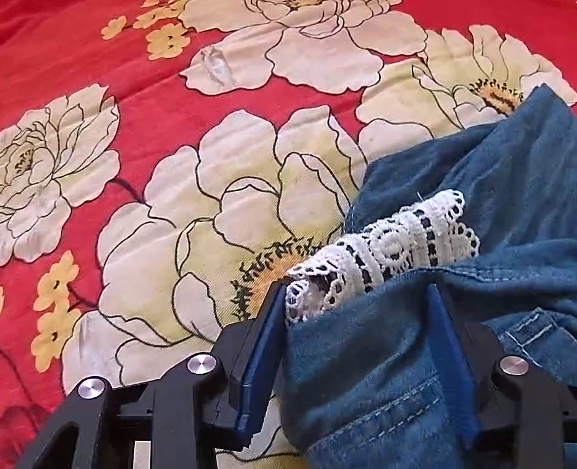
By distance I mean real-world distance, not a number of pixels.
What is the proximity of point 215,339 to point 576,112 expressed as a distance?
0.230m

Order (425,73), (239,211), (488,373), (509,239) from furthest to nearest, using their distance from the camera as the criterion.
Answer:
1. (425,73)
2. (239,211)
3. (509,239)
4. (488,373)

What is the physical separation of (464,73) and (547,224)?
0.112m

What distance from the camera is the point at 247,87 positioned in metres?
0.188

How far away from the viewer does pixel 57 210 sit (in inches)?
6.38

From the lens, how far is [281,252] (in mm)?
146

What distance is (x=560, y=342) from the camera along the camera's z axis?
8.4 cm

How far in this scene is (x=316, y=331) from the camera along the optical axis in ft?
0.324

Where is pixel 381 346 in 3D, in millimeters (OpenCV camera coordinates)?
(24, 30, 96)

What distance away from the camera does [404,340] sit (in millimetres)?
97

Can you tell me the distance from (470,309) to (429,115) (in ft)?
0.370

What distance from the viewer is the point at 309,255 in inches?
5.69

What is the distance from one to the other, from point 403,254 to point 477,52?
17.5 centimetres

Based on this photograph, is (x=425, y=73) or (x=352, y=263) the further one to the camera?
(x=425, y=73)

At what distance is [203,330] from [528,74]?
0.763 feet

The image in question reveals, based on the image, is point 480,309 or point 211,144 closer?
point 480,309

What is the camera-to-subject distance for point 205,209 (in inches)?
6.17

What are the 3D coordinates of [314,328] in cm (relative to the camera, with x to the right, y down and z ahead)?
(0.6, 2.5, 9.9)

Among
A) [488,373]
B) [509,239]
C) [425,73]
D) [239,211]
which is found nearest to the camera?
[488,373]

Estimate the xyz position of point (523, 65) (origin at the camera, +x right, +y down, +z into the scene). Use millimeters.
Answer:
(150, -109, 195)

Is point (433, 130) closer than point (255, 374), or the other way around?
point (255, 374)

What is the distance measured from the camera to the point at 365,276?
0.104 m

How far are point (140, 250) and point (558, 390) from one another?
0.149 metres
